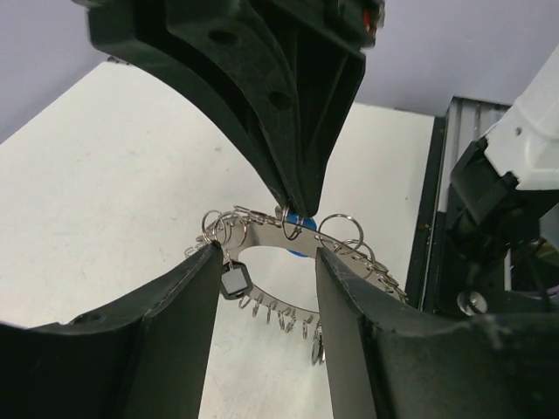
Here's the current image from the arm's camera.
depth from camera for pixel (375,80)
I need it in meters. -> 0.62 m
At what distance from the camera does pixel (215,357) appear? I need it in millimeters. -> 362 mm
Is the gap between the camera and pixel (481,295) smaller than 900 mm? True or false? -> true
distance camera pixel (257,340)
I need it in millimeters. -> 371 mm
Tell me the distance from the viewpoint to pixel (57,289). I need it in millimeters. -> 421 mm
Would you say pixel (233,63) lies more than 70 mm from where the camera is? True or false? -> true
